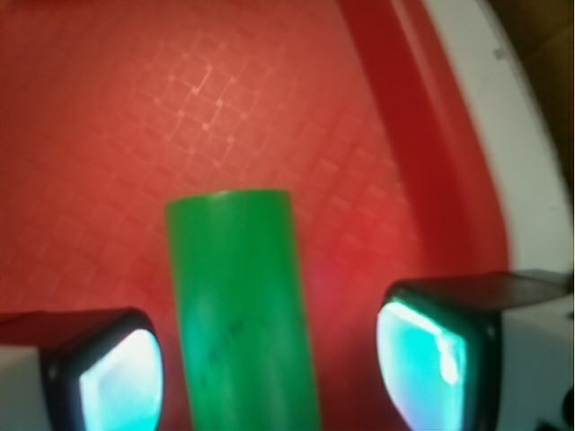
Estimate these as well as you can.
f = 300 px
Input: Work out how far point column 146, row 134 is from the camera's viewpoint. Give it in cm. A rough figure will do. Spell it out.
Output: Ten centimetres
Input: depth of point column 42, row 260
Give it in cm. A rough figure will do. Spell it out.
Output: Ten centimetres
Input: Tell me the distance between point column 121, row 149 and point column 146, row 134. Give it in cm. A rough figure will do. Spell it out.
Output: One centimetre
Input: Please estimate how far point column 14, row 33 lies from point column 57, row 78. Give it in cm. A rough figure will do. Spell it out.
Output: Three centimetres
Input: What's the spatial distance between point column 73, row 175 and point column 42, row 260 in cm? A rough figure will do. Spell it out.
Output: Three centimetres
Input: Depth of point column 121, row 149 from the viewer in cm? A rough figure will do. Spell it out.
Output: Ten centimetres
